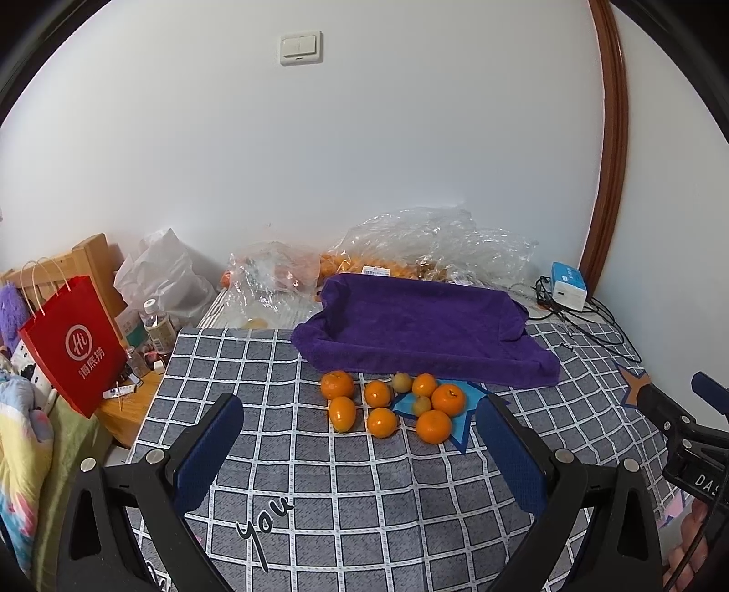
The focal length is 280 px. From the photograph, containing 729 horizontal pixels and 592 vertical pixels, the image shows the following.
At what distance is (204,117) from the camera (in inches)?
17.50

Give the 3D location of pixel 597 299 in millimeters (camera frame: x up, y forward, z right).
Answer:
(49, 607, 698)

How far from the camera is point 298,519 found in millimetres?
210

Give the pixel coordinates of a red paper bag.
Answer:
(73, 346)

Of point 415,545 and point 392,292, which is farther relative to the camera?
point 392,292

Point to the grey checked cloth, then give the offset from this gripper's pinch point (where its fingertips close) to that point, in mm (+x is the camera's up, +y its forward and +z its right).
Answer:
(346,501), offset (-143, 96, -13)

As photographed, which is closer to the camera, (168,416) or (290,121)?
(168,416)

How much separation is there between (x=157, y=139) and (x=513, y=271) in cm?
93.2

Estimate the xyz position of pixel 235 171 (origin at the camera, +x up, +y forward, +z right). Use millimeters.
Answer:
(327, 531, -283)

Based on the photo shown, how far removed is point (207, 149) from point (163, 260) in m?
0.274

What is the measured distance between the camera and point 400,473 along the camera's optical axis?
0.253 meters

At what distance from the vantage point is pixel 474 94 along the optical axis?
0.427m

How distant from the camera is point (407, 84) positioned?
428 millimetres

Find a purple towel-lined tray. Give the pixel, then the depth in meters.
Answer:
[410,327], 0.453 meters

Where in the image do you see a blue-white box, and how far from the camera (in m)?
[569,284], 0.507 m

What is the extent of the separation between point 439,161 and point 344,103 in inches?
9.45

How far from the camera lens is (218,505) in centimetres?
20.6

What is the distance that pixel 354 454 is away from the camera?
0.275 meters

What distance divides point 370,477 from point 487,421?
0.199 m

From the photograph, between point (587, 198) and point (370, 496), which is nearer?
point (370, 496)

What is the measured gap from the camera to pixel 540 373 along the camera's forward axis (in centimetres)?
34.1
